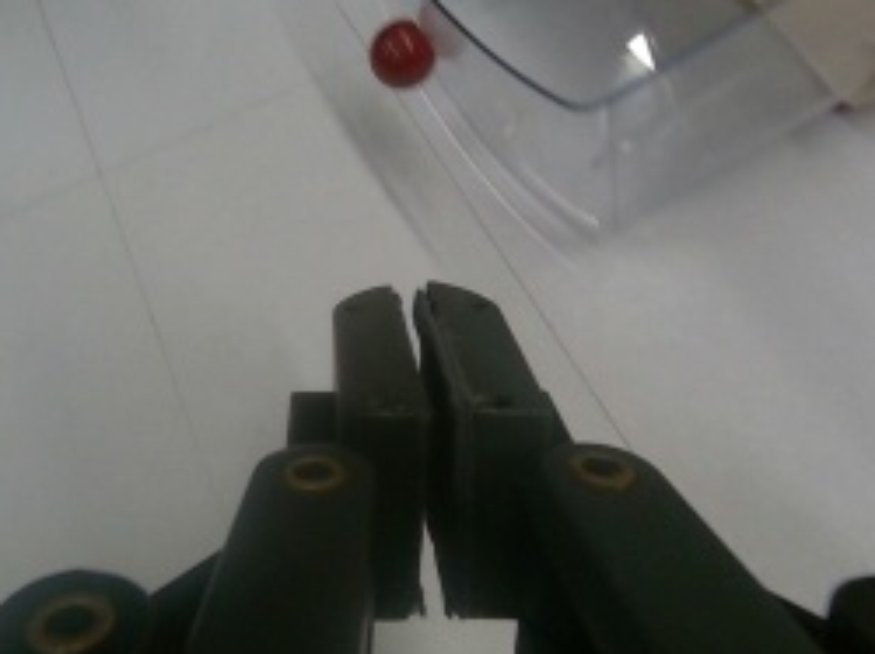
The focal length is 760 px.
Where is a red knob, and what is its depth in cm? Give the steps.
Position in the image: (400, 54)
Endpoints: (402, 22), (402, 85)
Apparent span = 85 - 22 = 63 px
Actual span ~ 1.5 cm
Depth = focal length * actual span / apparent span = 760 * 1.5 / 63 = 18.1 cm
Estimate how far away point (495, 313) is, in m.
0.097
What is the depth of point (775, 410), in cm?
17.3
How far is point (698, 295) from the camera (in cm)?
18.9
